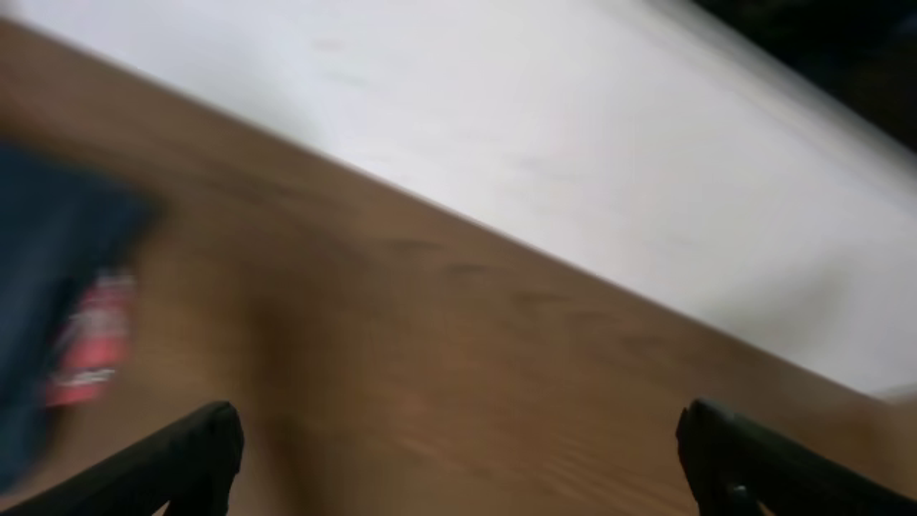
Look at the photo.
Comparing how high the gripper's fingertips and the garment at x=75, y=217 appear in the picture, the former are lower.
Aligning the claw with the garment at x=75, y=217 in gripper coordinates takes 28.5 centimeters to the left and 4.9 centimeters down.
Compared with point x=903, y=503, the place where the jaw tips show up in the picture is higher.
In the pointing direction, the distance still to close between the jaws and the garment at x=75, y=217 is 24.6 centimeters.
